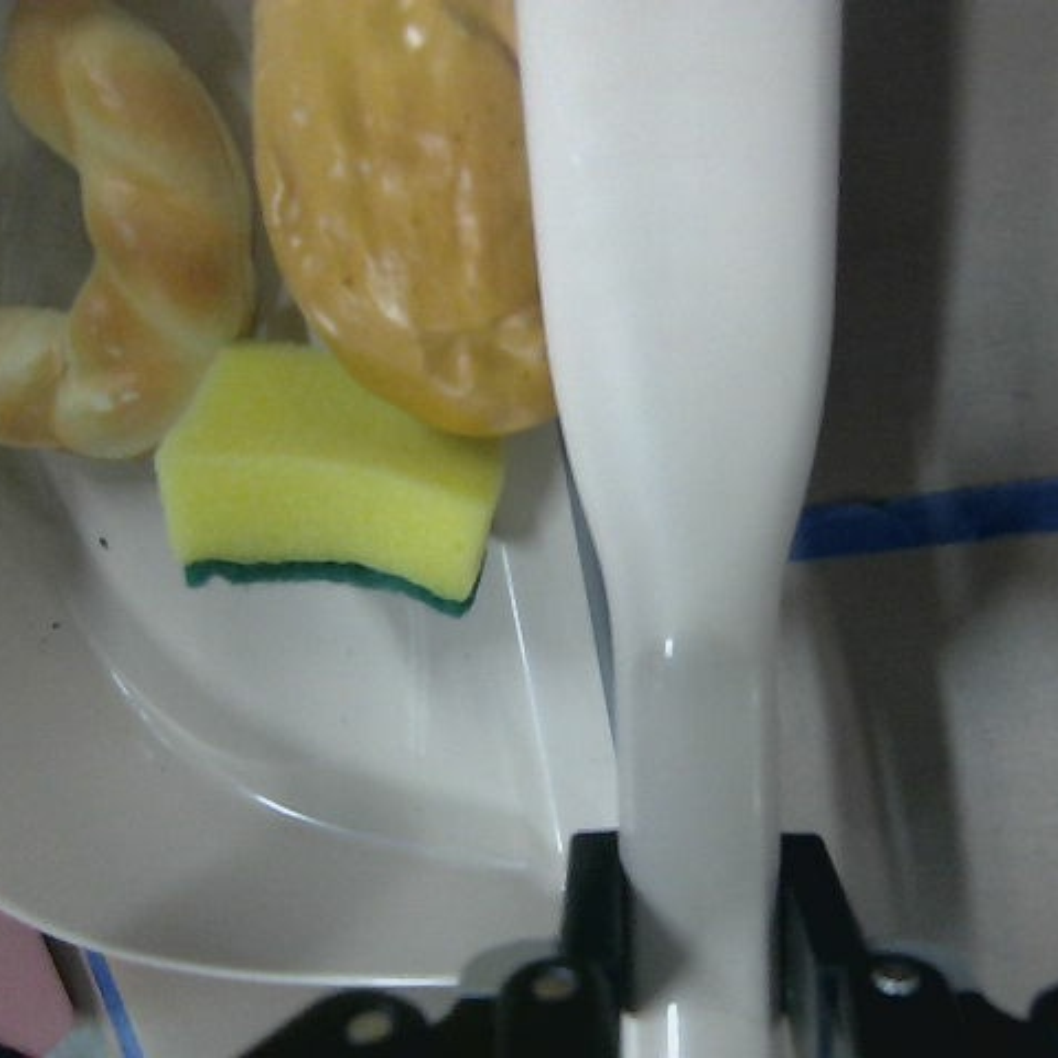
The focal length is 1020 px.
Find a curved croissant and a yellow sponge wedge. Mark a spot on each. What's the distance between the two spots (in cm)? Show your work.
Curved croissant: pixel (93, 380), depth ≈ 21.2 cm
Yellow sponge wedge: pixel (294, 474), depth ≈ 17.7 cm
Gap in the image plane ≈ 5.8 cm
Depth gap = 21.2 - 17.7 = 3.5 cm
Distance = √(gap in the image plane² + depth gap²) = √(5.8² + 3.5²) = 6.8 cm
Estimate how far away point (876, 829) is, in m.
0.20
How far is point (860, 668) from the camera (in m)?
0.19
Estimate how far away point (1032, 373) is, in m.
0.16
